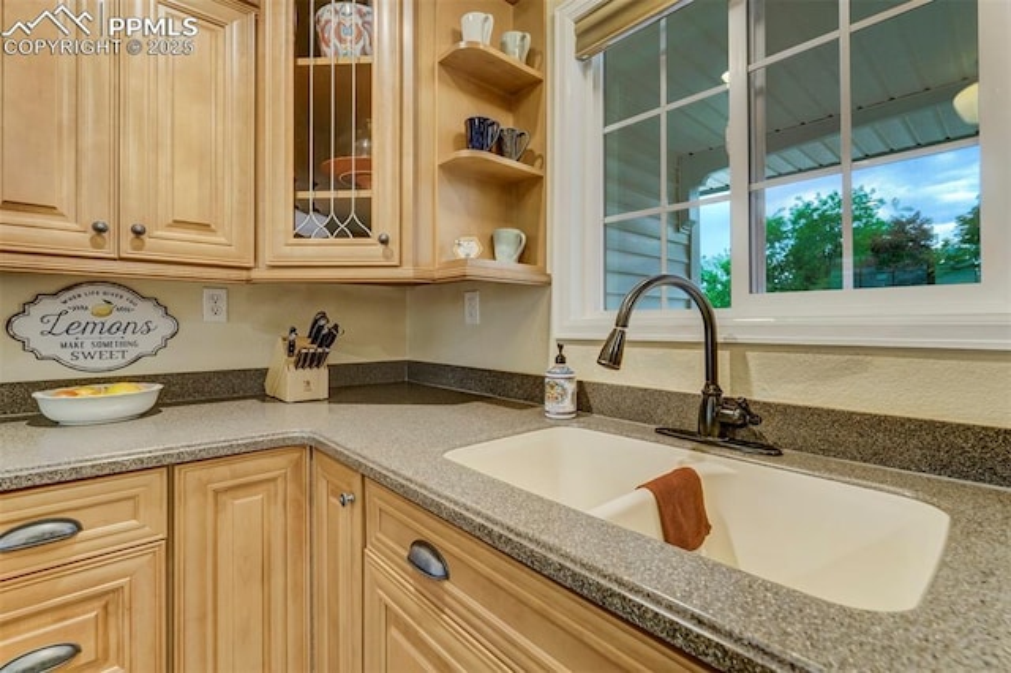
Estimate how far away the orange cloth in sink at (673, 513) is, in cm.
85.0
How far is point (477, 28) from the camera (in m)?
1.442
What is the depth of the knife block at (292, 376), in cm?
161.4
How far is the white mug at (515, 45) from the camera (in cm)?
153.5
